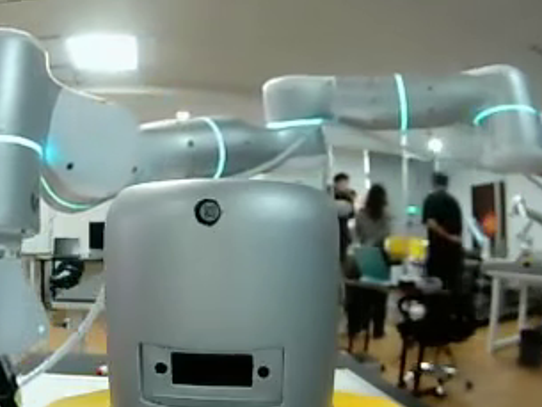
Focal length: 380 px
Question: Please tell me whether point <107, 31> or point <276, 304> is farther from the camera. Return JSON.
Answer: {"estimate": "point <107, 31>"}

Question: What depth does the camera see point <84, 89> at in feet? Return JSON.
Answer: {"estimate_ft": 11.7}

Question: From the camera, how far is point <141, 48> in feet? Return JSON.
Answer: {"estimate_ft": 9.8}

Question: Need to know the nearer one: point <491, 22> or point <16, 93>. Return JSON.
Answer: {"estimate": "point <16, 93>"}

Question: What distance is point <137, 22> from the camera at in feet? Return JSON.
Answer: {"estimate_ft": 8.4}

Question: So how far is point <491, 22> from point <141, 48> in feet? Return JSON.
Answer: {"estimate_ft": 9.7}

